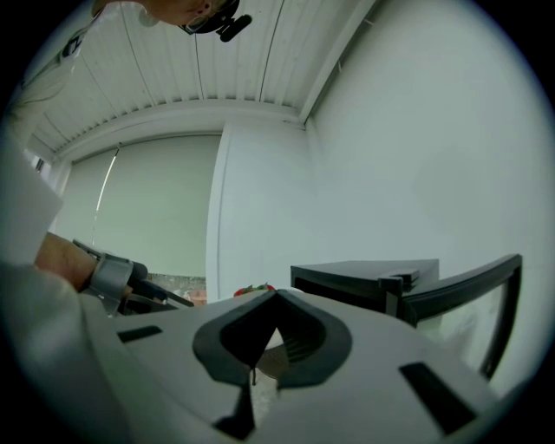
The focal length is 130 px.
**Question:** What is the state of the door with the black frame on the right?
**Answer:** The door is open.

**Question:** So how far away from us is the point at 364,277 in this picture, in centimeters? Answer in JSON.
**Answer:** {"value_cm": 21.5}

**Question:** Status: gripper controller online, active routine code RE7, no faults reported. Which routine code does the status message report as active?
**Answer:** RE7

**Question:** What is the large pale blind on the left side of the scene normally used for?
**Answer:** It is normally used to block or soften the light coming through a window.

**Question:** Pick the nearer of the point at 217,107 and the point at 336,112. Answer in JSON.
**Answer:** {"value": "point at 336,112"}

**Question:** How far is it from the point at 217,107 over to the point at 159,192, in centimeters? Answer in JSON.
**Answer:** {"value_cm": 120.8}

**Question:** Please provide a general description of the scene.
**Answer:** The photo is a wide fisheye view of a room with white walls and a panelled white ceiling, with dark gripper jaws in the foreground. A black box-shaped appliance stands on the right, and a small red item is visible just beyond the gripper. On the left, a person is partly visible near a large pale blind.

